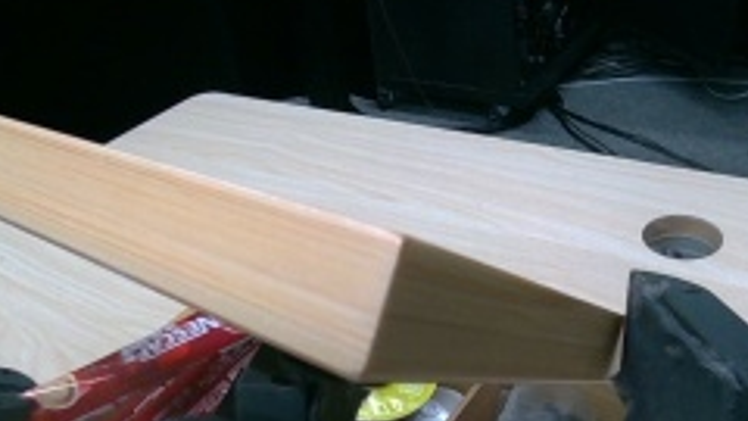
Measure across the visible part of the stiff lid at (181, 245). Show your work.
Actual size ≈ 1.2 cm
Edges: (167, 296), (201, 179)
Apparent size = √((201 − 167)² + (296 − 179)²) = 122 px
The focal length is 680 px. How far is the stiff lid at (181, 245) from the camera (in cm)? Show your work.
Distance from the camera = focal length × actual size / apparent size = 680 × 1.2 / 122 = 6.7 cm
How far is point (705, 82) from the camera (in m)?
2.043
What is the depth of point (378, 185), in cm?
54.1
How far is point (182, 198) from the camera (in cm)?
7.0
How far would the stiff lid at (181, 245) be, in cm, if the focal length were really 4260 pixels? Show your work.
Distance from the camera = focal length × actual size / apparent size = 4260 × 1.2 / 122 = 41.9 cm
